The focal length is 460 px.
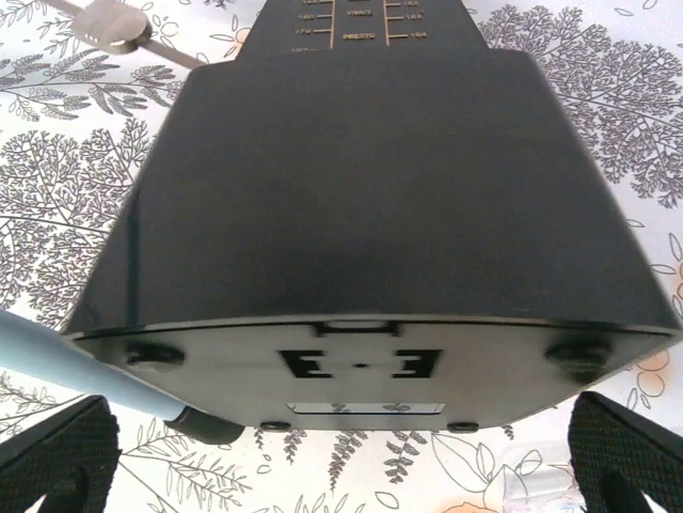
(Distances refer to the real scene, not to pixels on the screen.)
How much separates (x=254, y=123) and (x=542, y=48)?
0.172 metres

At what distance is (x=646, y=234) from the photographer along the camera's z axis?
18.0cm

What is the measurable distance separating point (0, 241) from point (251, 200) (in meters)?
0.179

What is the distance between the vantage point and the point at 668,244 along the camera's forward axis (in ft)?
0.586

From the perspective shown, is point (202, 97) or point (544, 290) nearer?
point (544, 290)

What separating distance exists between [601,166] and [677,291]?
0.184 feet

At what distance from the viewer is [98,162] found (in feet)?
0.649

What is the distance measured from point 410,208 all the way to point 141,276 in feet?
0.132

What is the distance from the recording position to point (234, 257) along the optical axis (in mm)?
65

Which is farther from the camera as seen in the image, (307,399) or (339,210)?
(307,399)

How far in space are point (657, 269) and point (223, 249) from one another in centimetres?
17.8

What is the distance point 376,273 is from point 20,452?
0.061 m

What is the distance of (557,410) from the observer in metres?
0.167

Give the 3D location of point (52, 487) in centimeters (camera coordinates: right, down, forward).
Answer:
(-4.9, 3.9, 7.6)

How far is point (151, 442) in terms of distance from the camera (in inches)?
6.73

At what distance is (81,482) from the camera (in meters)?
0.083

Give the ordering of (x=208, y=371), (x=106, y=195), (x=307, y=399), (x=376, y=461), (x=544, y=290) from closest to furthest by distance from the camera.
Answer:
1. (x=544, y=290)
2. (x=208, y=371)
3. (x=307, y=399)
4. (x=376, y=461)
5. (x=106, y=195)

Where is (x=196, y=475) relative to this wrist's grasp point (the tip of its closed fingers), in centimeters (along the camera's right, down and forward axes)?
(-5.5, 4.6, 7.3)

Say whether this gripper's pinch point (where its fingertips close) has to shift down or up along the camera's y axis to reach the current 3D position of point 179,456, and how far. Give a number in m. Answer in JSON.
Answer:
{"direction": "down", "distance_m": 0.040}

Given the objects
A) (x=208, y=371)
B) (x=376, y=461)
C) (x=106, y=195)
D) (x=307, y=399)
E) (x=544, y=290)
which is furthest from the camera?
(x=106, y=195)

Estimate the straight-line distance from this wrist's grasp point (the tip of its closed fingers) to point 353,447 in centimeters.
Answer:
8.1

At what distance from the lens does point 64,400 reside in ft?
0.577

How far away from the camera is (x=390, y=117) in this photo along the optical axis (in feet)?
0.259

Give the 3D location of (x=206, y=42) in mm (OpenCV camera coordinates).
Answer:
(-62, -98, 209)

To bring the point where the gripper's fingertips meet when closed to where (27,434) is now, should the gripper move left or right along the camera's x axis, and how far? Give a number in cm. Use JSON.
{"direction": "left", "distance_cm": 5.3}

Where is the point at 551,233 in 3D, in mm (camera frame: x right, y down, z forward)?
(29, -3, 64)

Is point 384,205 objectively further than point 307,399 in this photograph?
No
